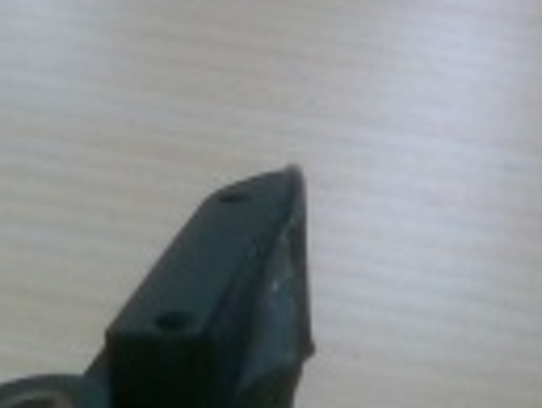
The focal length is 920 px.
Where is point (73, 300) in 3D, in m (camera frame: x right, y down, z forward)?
(-0.040, 0.020, 0.202)

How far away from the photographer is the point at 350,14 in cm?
32.5

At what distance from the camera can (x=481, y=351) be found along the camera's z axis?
0.185m

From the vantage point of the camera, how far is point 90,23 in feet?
1.039

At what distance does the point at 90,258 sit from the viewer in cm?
21.5

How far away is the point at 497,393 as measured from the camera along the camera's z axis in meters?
0.175

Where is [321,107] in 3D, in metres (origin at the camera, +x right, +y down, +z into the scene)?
(0.016, -0.028, 0.269)

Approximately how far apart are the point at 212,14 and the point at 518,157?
0.129 metres

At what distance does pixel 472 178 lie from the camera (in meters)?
0.237

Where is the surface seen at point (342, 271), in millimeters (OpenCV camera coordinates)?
(17, 15, 208)

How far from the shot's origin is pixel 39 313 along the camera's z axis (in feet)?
0.655

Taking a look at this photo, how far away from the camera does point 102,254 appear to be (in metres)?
0.215

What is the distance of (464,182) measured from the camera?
0.770 feet
